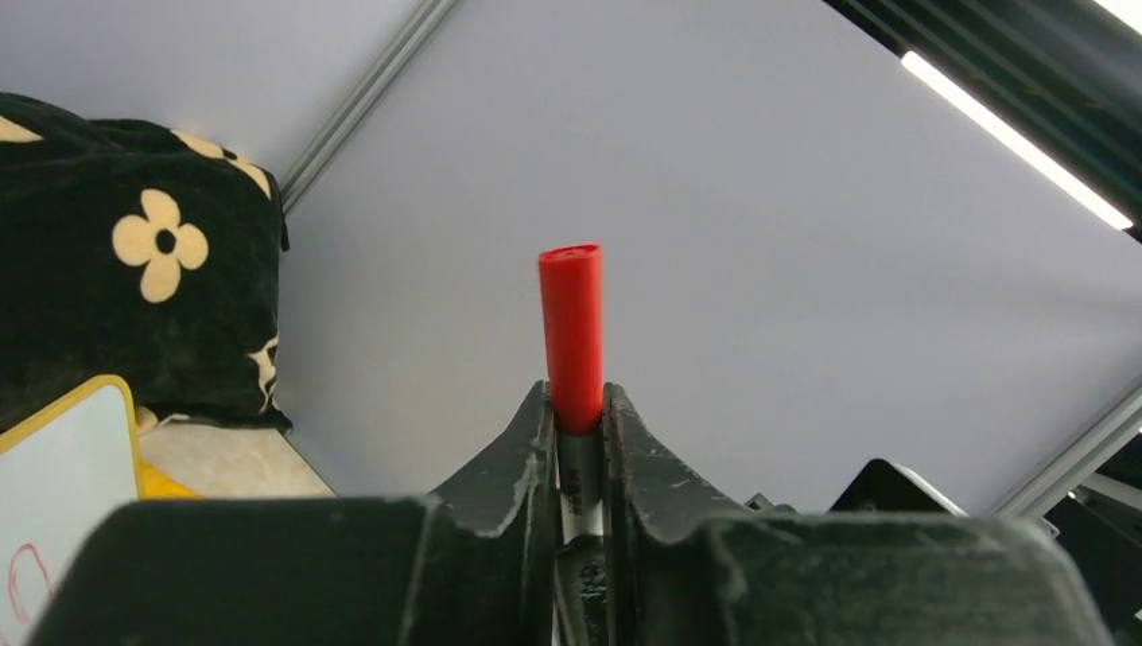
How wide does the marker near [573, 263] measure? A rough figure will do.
Around 1 cm across.

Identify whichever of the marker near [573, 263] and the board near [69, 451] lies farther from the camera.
The board is further away.

